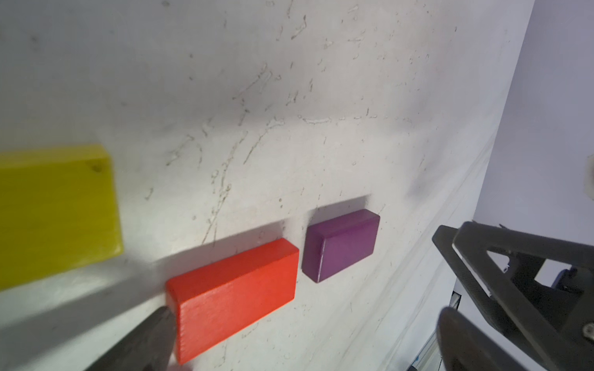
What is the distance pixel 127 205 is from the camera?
9.1cm

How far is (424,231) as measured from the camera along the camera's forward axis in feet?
1.00

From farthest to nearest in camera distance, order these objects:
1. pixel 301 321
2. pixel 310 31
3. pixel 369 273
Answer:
1. pixel 369 273
2. pixel 301 321
3. pixel 310 31

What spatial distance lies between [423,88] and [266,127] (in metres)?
0.15

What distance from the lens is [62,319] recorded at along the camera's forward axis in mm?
89

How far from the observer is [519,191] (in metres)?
0.44

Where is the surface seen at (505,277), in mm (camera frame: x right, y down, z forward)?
(111, 45, 137)

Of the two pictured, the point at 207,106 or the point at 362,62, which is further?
the point at 362,62

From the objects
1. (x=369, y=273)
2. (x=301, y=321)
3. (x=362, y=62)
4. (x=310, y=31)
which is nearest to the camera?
(x=310, y=31)

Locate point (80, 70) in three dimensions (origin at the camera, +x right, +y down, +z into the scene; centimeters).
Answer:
(-5.8, -2.9, 7.2)

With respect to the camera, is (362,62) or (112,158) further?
(362,62)

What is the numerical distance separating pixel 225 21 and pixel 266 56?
0.065 ft

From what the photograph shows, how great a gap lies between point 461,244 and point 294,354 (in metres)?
0.13

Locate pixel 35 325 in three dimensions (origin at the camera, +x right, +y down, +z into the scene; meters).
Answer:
(-0.079, 0.039, 0.085)

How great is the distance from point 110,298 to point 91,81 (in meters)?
0.07

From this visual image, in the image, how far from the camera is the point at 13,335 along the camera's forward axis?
0.08m

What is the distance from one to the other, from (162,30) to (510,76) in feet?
1.55

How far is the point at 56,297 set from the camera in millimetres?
86

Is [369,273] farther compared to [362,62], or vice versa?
[369,273]

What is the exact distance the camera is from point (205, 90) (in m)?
0.10

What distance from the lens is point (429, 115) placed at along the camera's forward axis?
0.22 meters

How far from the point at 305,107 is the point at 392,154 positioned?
3.94 inches

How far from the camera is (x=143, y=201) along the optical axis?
9.4 centimetres
